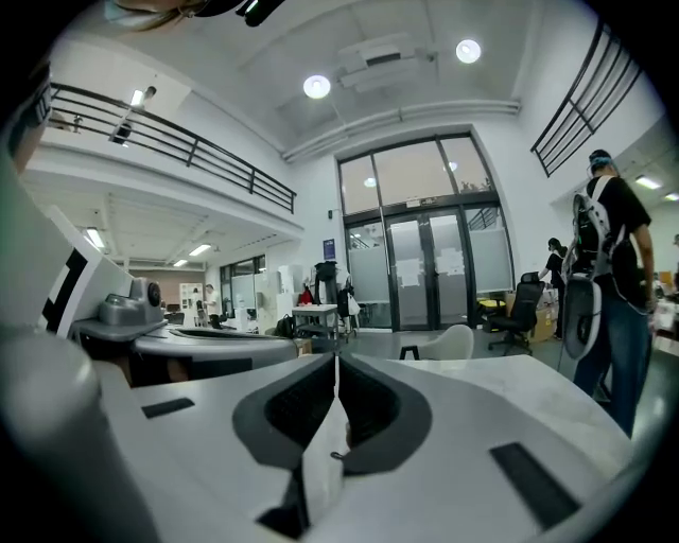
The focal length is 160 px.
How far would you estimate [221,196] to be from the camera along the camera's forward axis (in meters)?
1.978

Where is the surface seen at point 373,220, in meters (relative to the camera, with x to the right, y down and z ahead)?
(0.765, -1.219, 3.291)

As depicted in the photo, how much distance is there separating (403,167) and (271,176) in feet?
9.837

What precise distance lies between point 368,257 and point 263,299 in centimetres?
267.6

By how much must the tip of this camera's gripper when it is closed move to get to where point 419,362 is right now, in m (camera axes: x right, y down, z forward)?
(0.369, 0.329, 0.514)

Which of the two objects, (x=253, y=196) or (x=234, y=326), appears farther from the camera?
(x=234, y=326)

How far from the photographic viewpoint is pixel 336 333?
2485 millimetres

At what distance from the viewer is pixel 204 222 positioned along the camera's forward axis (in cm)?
248.0

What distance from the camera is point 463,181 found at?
2522mm

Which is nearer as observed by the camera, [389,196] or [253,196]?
[253,196]

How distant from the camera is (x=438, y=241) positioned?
2.777 metres

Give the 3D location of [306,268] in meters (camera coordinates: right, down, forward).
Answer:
(-0.744, -0.179, 3.632)

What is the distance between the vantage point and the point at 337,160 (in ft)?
11.972

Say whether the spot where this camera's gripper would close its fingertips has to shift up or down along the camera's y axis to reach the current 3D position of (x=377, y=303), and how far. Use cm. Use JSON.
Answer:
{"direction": "down", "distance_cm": 52.0}

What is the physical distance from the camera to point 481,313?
231.5 centimetres

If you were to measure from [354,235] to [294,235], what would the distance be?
137.0cm

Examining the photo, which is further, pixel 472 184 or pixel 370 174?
pixel 370 174

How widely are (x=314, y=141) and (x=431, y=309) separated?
178.16 inches

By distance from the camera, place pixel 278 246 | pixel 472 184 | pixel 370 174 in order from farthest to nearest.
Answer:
pixel 278 246 > pixel 370 174 > pixel 472 184

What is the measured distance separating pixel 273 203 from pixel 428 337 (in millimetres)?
4031

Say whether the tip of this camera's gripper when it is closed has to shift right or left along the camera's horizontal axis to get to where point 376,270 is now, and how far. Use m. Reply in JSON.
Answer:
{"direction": "right", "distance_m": 0.797}

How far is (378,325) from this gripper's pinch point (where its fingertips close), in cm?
342.0

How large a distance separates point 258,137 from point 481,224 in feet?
16.926

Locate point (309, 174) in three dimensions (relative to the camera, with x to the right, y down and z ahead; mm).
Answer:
(-744, -2616, 3652)

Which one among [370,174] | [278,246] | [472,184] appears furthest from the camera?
[278,246]

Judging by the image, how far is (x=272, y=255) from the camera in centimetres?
413.2

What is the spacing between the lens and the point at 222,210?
201.7 cm
